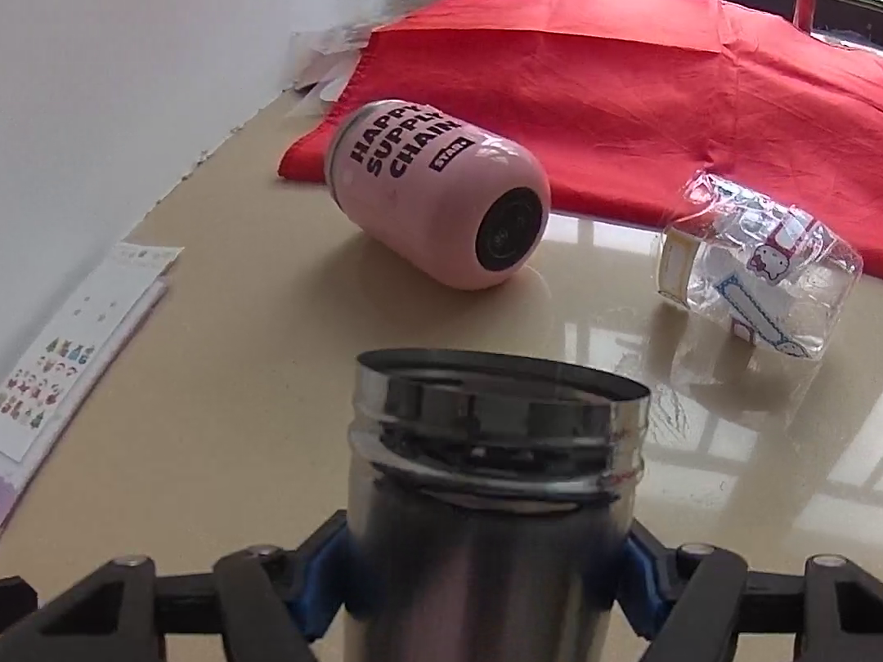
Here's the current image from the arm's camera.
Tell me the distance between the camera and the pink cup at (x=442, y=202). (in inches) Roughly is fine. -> 11 inches
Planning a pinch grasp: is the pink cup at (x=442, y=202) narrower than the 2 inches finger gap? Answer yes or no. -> No
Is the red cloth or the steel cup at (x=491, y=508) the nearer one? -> The steel cup
